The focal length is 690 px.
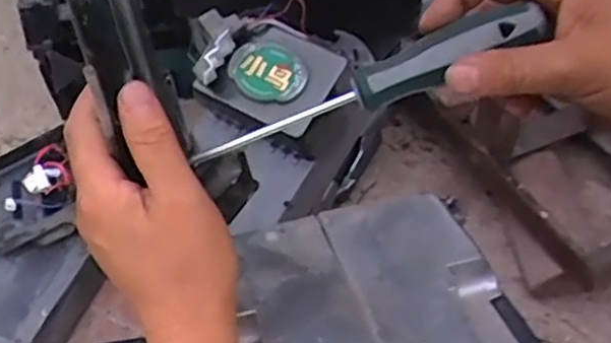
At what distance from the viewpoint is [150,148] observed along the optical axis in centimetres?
31.5

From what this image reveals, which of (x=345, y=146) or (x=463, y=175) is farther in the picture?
(x=463, y=175)

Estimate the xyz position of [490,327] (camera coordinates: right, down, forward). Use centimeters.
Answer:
(10.9, 9.2, 40.8)

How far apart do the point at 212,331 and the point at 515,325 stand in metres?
0.190

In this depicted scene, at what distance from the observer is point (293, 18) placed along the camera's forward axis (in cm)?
80.7

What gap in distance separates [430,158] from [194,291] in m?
0.743

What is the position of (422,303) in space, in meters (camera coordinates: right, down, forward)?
(0.068, 0.077, 0.399)

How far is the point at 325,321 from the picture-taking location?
388mm

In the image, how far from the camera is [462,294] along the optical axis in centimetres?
42.4

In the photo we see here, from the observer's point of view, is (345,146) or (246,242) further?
(345,146)

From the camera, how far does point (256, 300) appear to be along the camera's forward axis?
41.6 centimetres

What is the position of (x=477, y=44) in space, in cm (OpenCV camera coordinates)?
(8.3, -6.2, 33.4)

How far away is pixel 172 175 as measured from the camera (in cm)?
31.7

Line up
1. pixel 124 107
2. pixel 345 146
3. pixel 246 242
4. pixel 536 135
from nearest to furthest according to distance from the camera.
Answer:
pixel 124 107
pixel 246 242
pixel 345 146
pixel 536 135

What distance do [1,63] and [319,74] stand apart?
64.6cm

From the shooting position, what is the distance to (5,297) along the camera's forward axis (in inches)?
32.25

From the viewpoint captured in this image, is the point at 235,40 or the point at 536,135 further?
the point at 536,135

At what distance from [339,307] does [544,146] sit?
0.670m

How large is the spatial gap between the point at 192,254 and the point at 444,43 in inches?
6.30

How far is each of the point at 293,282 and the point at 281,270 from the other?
0.018 meters

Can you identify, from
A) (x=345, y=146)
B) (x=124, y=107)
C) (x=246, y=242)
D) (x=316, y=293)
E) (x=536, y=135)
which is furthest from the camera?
(x=536, y=135)

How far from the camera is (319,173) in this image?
2.610 ft

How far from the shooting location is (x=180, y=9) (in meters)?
0.879
